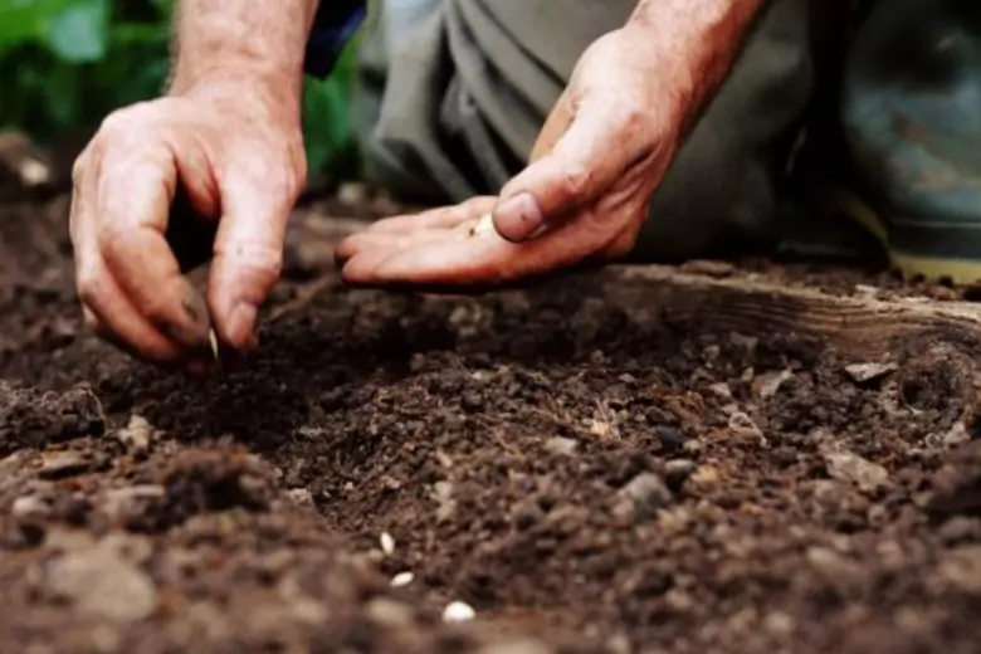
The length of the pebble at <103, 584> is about 5.0 cm.
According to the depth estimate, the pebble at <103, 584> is 97.4 cm from the camera.
